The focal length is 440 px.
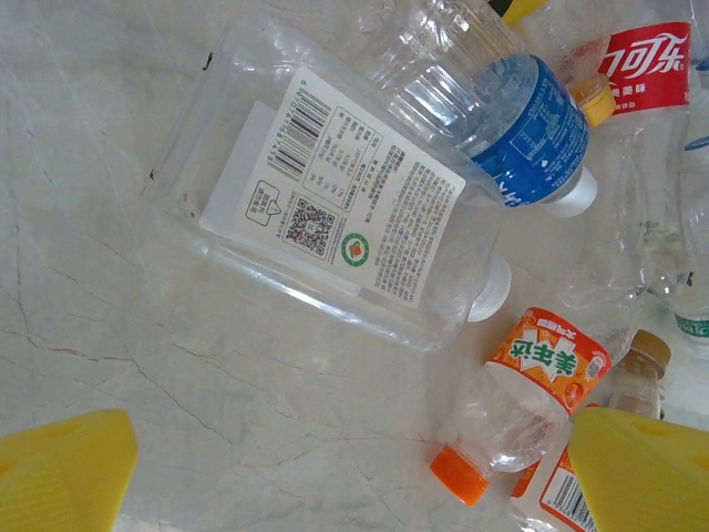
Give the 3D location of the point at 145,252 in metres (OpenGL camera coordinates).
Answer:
(-0.081, 0.006, -0.174)

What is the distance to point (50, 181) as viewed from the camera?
0.515 feet

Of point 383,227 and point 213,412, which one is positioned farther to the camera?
point 213,412

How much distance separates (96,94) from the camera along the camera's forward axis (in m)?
0.162

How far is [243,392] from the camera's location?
0.652 ft

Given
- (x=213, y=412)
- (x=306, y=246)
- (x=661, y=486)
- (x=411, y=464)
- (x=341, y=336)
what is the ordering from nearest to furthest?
(x=661, y=486)
(x=306, y=246)
(x=213, y=412)
(x=341, y=336)
(x=411, y=464)

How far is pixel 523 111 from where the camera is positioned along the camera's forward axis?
0.616 feet

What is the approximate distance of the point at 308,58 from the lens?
15.0 centimetres

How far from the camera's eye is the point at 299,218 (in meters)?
0.150

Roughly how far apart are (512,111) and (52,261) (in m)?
0.195

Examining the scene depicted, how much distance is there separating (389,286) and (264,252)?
0.053m

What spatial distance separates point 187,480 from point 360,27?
22.6 cm

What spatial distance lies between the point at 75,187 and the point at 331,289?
0.103 metres

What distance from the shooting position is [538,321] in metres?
0.246

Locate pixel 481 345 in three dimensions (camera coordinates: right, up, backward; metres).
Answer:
(0.083, -0.049, -0.272)

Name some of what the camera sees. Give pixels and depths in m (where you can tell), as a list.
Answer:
- blue-labelled bottle (521,123): 0.188 m
- flat clear bottle (334,212)

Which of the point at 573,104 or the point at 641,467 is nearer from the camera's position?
the point at 641,467

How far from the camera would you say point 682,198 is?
0.300 metres
